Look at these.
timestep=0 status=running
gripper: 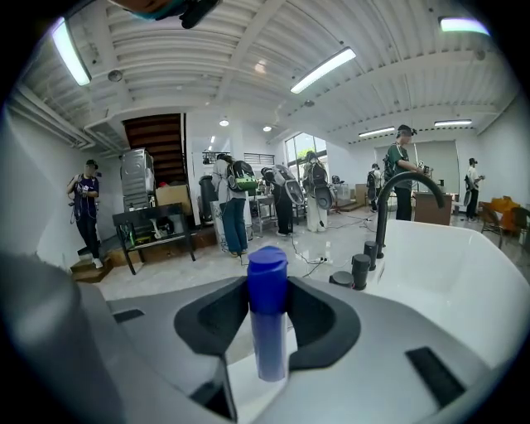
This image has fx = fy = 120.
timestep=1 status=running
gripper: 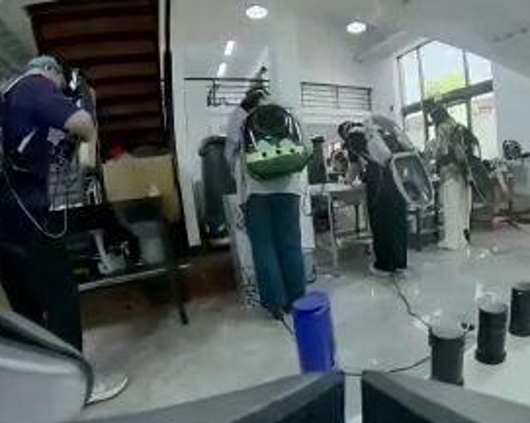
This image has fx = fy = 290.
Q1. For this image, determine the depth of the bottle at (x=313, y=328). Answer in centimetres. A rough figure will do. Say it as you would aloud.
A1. Twenty-one centimetres

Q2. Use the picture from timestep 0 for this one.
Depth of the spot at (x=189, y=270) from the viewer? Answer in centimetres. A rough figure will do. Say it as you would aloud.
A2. One hundred forty-two centimetres

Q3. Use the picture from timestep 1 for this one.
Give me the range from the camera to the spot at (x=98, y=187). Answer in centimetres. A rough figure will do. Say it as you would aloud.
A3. Two hundred twenty-one centimetres

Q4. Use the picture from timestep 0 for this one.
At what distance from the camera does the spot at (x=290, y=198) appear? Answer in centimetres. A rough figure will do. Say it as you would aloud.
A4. One hundred ninety-eight centimetres

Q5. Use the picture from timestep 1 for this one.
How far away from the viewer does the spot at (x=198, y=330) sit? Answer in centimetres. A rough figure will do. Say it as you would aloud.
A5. One hundred ninety-one centimetres

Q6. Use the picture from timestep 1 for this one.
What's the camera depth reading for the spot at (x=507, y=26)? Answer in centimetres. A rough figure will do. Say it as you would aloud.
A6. Two hundred seventy-six centimetres

